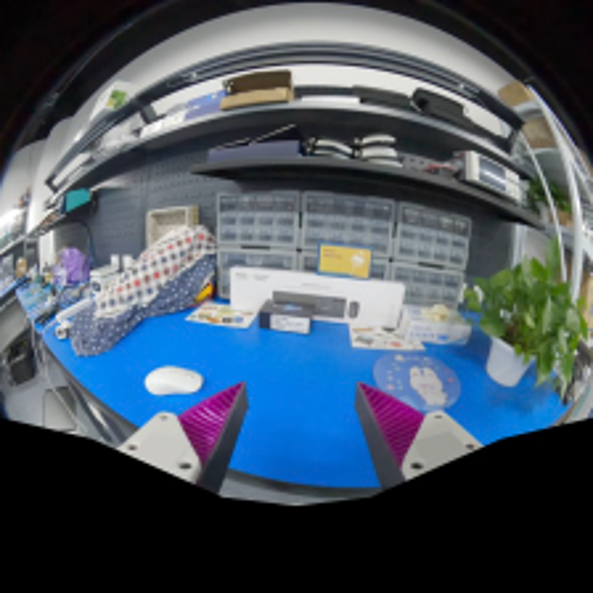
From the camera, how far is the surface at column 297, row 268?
72.2 cm.
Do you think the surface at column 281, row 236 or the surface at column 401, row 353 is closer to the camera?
The surface at column 401, row 353.
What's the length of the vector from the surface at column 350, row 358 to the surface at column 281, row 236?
41.8 cm.
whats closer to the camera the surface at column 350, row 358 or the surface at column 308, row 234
The surface at column 350, row 358.
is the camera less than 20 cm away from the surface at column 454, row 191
No.
